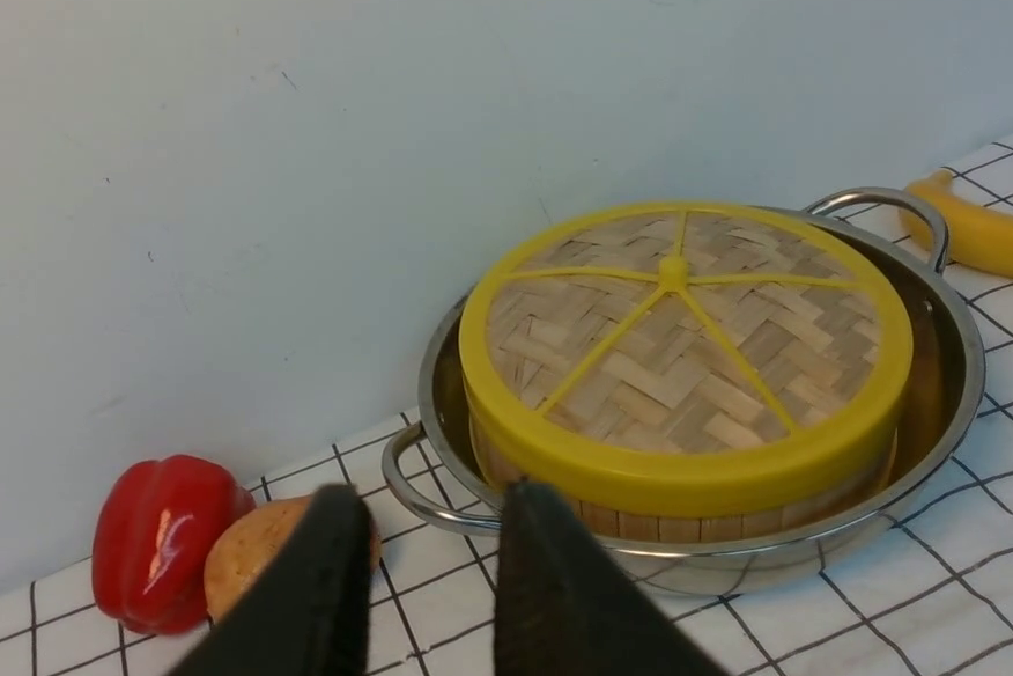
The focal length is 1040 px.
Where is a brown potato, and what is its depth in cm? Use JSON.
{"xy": [245, 550], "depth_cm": 50.7}
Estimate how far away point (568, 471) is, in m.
0.466
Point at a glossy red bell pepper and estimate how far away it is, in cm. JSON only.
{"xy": [178, 498], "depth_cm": 53.0}
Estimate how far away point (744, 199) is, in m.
0.688
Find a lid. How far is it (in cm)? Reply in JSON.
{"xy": [687, 330], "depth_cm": 50.3}
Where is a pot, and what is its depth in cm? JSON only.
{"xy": [744, 564], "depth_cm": 43.8}
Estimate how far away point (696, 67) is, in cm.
62.5
